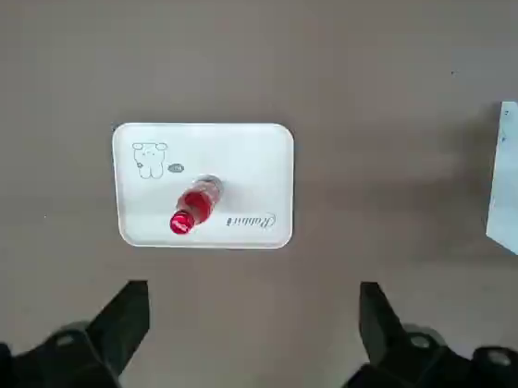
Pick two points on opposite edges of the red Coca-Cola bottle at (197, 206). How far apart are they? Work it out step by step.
True span: about 5.0 cm
Endpoints: (183, 193), (208, 217)
Span in the image = sqrt((208 - 183)^2 + (217 - 193)^2) = 35 px
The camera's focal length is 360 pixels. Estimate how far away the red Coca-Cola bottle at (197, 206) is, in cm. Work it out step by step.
Distance from the camera = focal length * true span / span in the image = 360 * 5.0 / 35 = 51.4 cm
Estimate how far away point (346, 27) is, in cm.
57.2
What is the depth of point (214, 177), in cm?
61.9
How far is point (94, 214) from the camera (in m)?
0.639
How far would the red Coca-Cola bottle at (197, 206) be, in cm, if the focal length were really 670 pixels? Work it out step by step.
Distance from the camera = focal length * true span / span in the image = 670 * 5.0 / 35 = 95.7 cm
